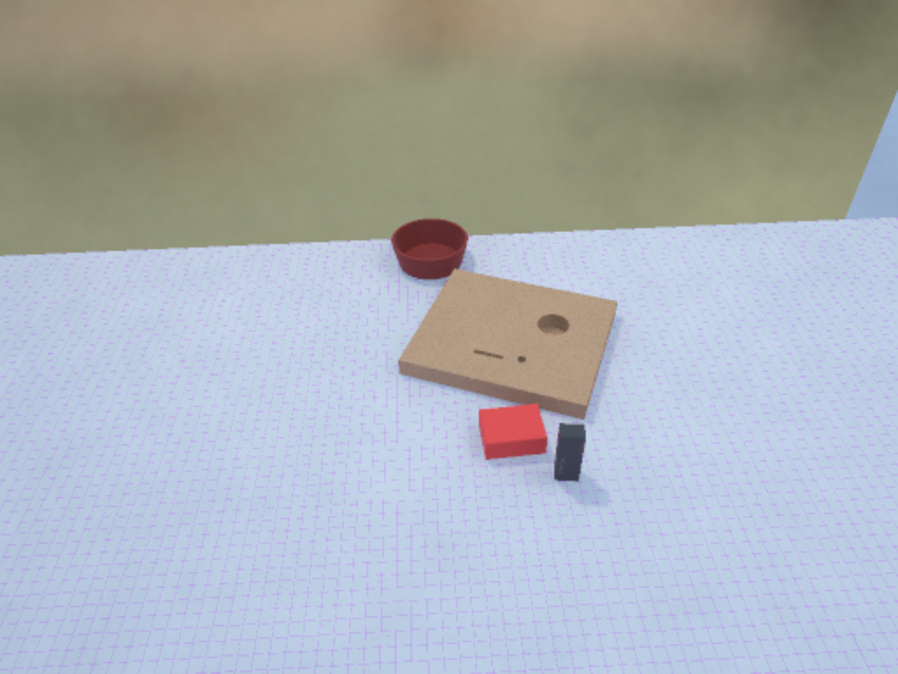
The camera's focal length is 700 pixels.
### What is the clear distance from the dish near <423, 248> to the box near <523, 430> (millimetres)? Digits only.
207

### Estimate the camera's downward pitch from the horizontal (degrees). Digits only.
41

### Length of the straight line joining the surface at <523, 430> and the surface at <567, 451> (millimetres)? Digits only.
48

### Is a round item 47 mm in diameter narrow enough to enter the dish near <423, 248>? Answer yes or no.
Yes.

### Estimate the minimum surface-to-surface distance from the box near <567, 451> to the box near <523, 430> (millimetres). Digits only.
14

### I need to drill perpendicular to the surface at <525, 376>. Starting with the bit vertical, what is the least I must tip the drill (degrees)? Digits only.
0

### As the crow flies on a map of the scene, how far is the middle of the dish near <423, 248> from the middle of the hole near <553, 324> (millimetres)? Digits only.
180

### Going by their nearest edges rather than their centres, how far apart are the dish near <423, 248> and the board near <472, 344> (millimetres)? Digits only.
8

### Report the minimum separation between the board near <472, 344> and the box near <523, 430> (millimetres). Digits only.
13

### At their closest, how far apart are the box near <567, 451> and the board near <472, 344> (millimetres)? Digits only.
53

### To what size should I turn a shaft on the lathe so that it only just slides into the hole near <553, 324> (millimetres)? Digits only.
31

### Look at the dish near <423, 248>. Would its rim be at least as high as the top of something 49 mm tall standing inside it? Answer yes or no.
No.

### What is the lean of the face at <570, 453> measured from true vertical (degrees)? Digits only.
0

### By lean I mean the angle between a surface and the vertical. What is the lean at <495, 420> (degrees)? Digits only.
90

